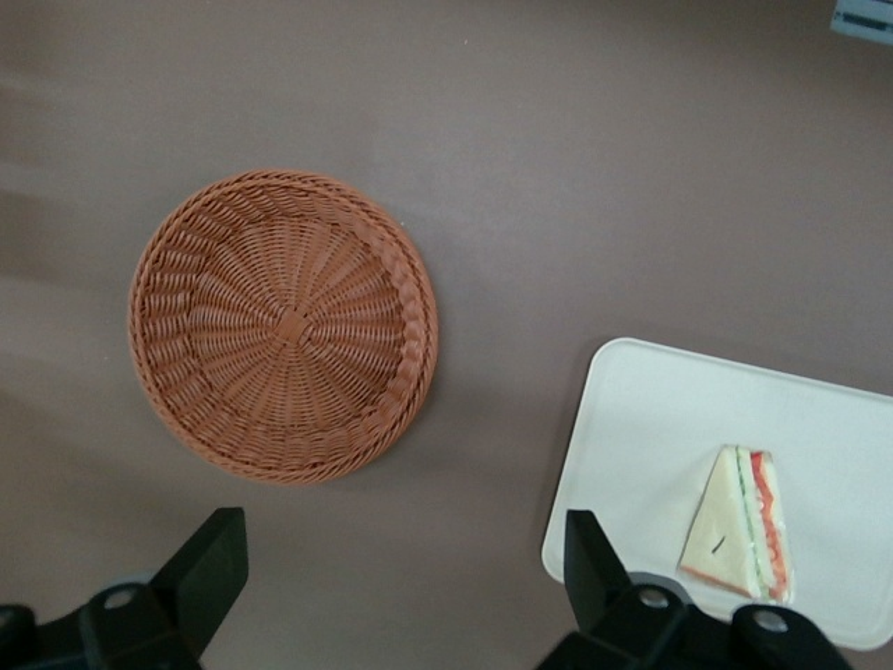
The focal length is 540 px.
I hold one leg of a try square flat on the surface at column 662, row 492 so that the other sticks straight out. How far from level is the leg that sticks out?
90 degrees

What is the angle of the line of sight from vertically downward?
6 degrees

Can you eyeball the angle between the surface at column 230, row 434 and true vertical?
43 degrees

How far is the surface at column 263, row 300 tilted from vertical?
88 degrees

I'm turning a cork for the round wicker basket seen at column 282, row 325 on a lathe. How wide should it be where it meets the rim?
27 cm

